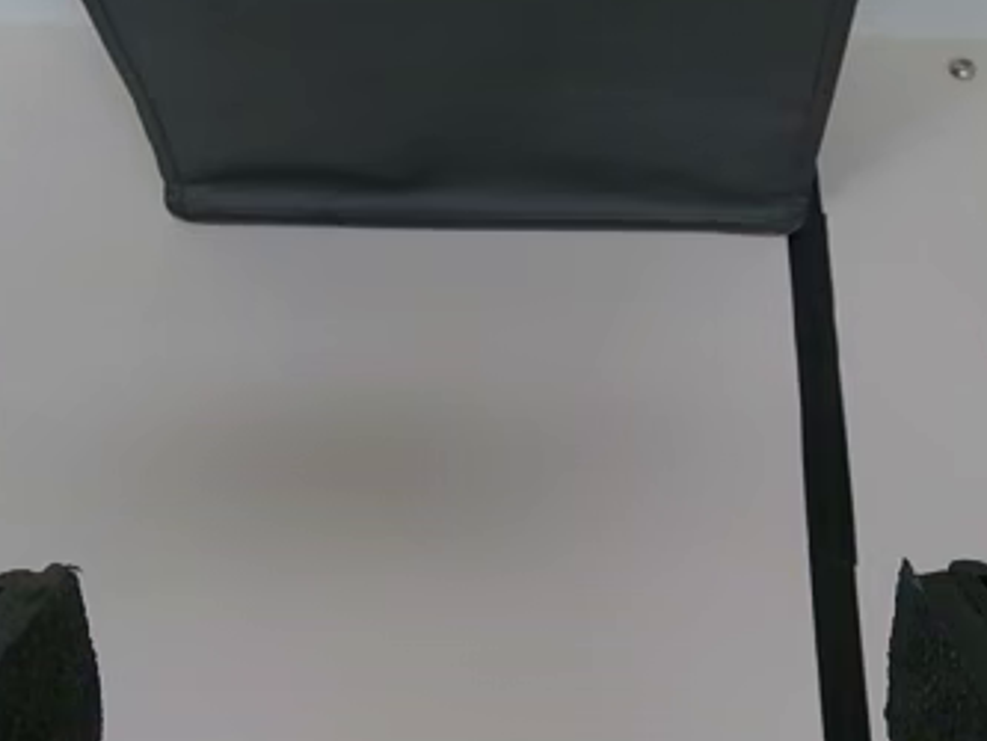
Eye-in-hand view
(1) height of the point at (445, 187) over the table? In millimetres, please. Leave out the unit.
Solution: 18
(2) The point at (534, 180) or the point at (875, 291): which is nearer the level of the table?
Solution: point at (875, 291)
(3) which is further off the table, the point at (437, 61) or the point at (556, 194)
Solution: point at (437, 61)
